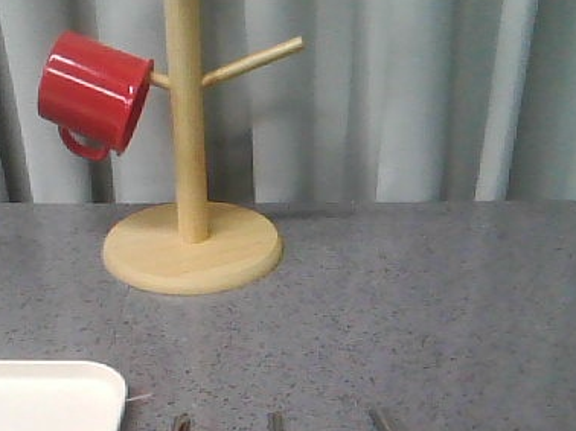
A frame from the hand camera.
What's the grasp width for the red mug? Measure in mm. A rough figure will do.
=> Roughly 75 millimetres
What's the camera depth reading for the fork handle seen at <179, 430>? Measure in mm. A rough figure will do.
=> Roughly 443 millimetres
